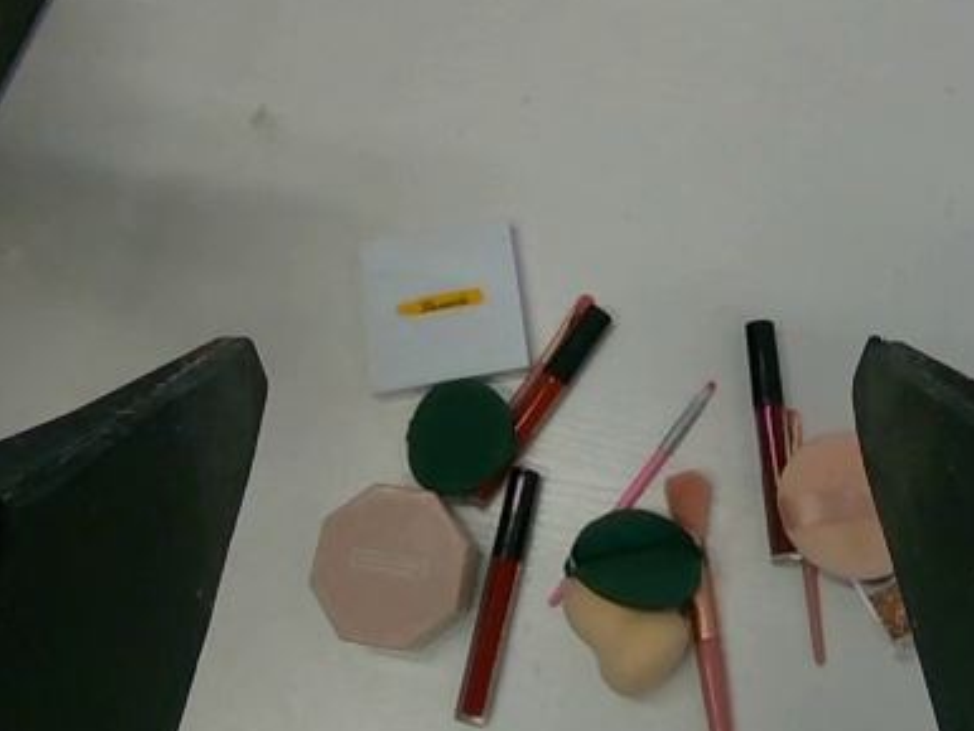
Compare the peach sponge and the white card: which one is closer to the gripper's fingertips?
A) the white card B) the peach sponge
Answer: B
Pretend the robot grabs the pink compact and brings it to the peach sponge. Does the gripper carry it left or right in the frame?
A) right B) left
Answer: A
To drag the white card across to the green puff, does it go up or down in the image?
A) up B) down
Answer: B
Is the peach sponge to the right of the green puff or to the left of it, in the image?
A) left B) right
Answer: B
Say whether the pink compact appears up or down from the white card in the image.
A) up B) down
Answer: B
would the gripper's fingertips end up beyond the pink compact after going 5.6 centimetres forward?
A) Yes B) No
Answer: B
